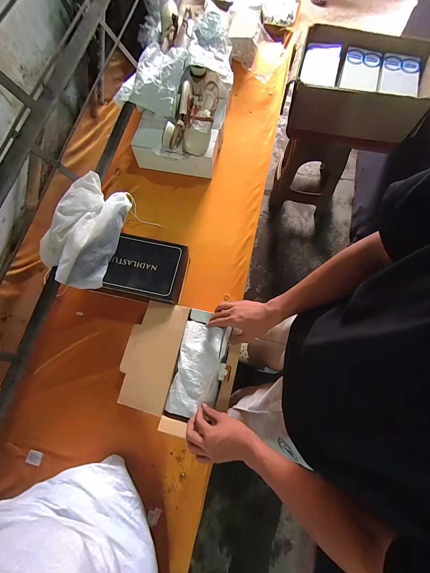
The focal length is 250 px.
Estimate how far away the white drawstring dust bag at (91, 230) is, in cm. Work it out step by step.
Endpoints: (97, 175), (56, 280)
Physical span ~ 29.9 cm
Apparent span = sqrt((97 - 56)**2 + (280 - 175)**2) = 113 px
Depth = focal length * physical span / apparent span = 250 * 29.9 / 113 = 66.2 cm
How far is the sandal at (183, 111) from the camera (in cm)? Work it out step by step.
Endpoints: (188, 80), (168, 151)
Physical span ~ 23.6 cm
Apparent span = sqrt((188 - 168)**2 + (151 - 80)**2) = 74 px
Depth = focal length * physical span / apparent span = 250 * 23.6 / 74 = 79.7 cm
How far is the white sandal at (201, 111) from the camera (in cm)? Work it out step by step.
Endpoints: (205, 68), (198, 156)
Physical span ~ 28.2 cm
Apparent span = sqrt((205 - 198)**2 + (156 - 68)**2) = 88 px
Depth = focal length * physical span / apparent span = 250 * 28.2 / 88 = 80.1 cm
